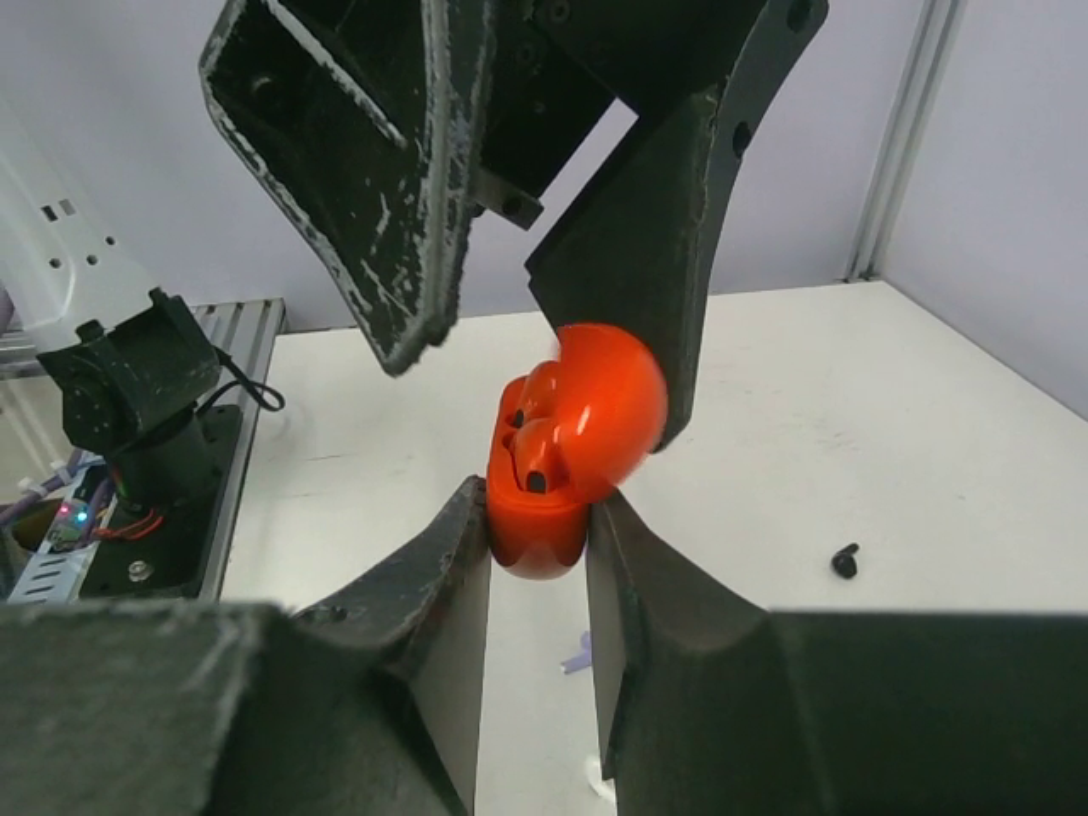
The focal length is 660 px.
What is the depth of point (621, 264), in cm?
15.9
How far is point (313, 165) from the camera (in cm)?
12.2
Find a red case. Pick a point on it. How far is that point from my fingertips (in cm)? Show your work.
Where the fingertips would meet: pixel (540, 491), depth ~ 14.9 cm
Red case: pixel (553, 446), depth ~ 11.9 cm
Forward = object depth - fingertip depth = 11.9 - 14.9 = -3.0 cm
Right of the fingertips ~ 0.3 cm
Down from the fingertips ~ -1.2 cm
Total distance = sqrt(forward**2 + right**2 + down**2) = sqrt((-3.0)**2 + 0.3**2 + (-1.2)**2) = 3.2 cm
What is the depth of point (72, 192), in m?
0.37
